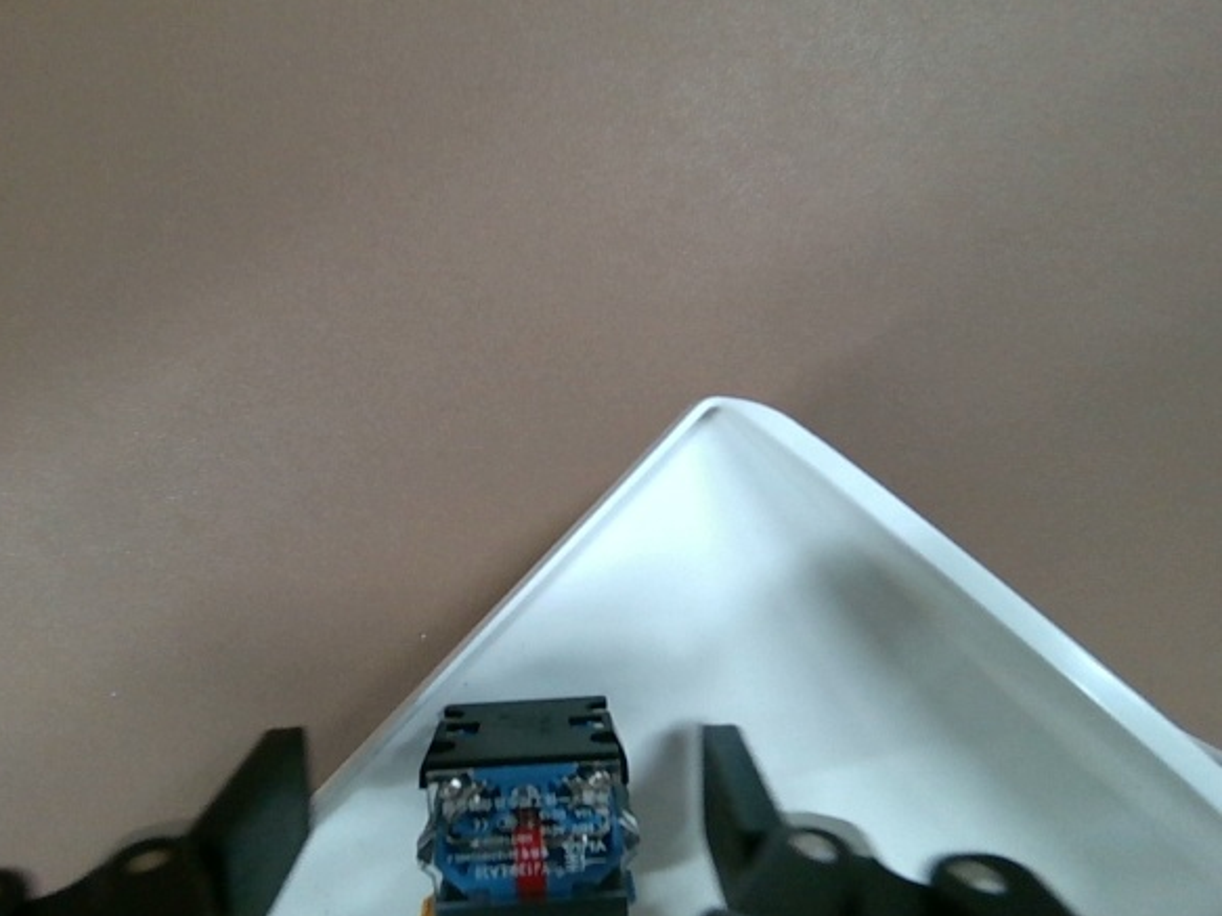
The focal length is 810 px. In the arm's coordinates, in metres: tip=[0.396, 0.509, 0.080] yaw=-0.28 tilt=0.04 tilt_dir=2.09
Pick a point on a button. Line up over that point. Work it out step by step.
Button: at (520, 833)
Spot straight below the gripper: (503, 751)
Offset right in the picture ≈ 0.005 m
Offset up in the picture ≈ -0.001 m
Picture right, in the arm's axes = (cos(yaw), sin(yaw)) = (cos(-0.28), sin(-0.28)) = (0.961, -0.276)
Picture up, in the arm's axes = (-sin(yaw), cos(yaw)) = (0.276, 0.961)
Move = offset right × picture right + offset up × picture up = 0.005 × (0.961, -0.276) + (-0.001) × (0.276, 0.961) = (0.005, -0.002) m
Target = tip + move = (0.396, 0.509) + (0.005, -0.002) = (0.401, 0.507) m
Distance to move = √(0.005² + (-0.002)²) = 0.005 m
Already lined up (within 0.02 m)? 0.005 < 0.02, so yes
